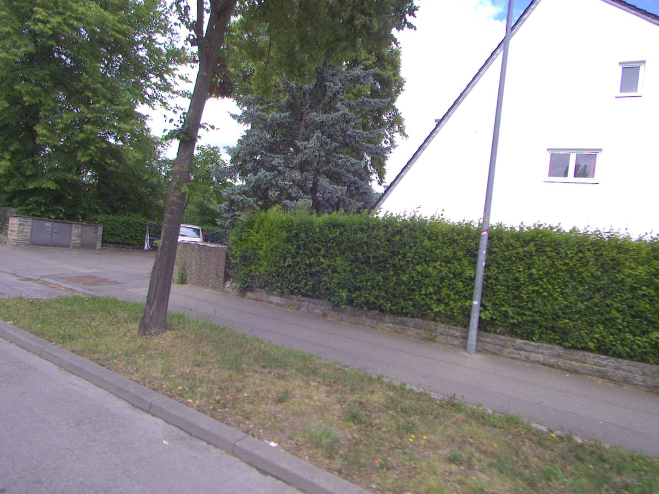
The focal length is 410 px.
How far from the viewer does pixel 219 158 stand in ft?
91.0

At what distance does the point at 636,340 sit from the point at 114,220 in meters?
20.9

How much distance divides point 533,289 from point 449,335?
1.57m

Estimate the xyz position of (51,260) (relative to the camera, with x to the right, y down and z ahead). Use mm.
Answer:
(-9342, 449, 13986)

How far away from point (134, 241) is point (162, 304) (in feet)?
57.6

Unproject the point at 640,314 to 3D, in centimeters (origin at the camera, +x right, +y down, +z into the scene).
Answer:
(437, 91, 556)

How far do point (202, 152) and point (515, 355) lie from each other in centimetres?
2512

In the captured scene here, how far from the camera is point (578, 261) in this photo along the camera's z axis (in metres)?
6.07

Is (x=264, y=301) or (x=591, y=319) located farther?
(x=264, y=301)

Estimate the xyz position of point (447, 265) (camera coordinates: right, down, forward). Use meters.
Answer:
(2.11, 0.32, 7.16)

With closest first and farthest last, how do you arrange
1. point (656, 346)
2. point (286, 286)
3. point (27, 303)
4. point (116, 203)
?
point (656, 346)
point (27, 303)
point (286, 286)
point (116, 203)

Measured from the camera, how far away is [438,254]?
23.7 ft

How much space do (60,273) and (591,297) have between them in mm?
12454

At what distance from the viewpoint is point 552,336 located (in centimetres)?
618

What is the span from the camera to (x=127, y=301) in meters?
8.25

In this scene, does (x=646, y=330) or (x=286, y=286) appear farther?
(x=286, y=286)

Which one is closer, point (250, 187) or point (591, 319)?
point (591, 319)

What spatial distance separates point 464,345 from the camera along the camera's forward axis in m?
6.82

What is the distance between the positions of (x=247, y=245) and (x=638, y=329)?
25.1 ft

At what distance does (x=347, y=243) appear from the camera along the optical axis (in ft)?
27.2

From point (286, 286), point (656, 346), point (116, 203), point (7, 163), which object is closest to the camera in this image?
point (656, 346)

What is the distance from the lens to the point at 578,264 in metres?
6.04

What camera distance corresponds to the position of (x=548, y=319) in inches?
243
